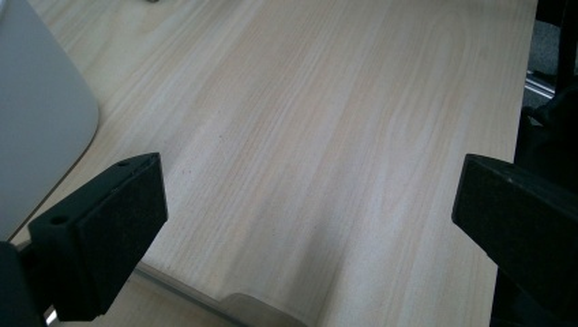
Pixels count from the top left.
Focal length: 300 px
1. From the camera, how far is point <383, 160>? (in centimetres)
17
2. As seen in the photo, which lies farther from the camera: point <514, 217> or point <171, 199>?
point <171, 199>
3. What's the depth to point <322, 215>? (in centimetres)
15
4. Distance from camera: which is greater, point <109, 12> or point <316, 225>?
point <109, 12>
5. How much is the distance from point <383, 160> to point <316, 225>? (in centimetres)
6
